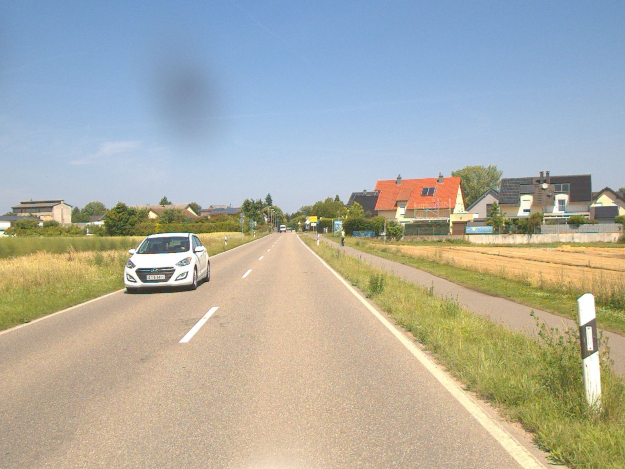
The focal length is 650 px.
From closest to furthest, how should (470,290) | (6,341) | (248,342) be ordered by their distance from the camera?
1. (248,342)
2. (6,341)
3. (470,290)

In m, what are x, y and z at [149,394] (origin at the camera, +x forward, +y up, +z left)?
(6.01, -1.42, 1.52)

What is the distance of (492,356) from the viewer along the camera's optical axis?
720 centimetres

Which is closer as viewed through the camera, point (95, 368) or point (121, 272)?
point (95, 368)

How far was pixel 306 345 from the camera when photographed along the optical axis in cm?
858

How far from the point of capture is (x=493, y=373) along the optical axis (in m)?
6.34

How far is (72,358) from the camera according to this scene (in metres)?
7.86

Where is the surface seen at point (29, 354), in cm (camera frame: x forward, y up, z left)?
(818, -145, 358)

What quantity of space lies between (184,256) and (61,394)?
1127cm

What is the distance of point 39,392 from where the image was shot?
20.3ft

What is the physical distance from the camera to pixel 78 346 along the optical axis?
868cm

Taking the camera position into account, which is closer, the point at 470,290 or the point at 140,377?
the point at 140,377

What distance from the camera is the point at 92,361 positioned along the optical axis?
7602 mm

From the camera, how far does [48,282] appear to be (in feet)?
57.9

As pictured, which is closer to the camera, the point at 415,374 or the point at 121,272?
the point at 415,374

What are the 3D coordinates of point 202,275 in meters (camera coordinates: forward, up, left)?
(17.93, -1.07, 3.05)

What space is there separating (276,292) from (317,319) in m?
4.66

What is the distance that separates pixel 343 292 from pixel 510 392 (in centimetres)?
1005

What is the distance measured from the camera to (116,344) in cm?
873

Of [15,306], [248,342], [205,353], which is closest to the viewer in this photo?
[205,353]

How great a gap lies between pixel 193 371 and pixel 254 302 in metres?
6.65

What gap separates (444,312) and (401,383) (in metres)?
4.65

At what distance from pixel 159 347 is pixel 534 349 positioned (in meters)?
4.61
